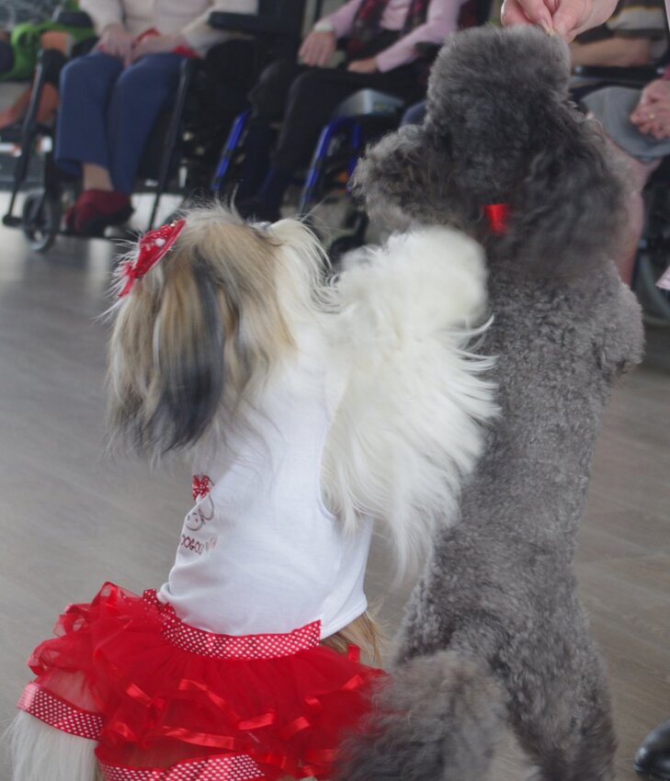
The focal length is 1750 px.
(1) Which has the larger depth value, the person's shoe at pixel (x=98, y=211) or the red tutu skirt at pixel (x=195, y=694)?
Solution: The farther one is the person's shoe.
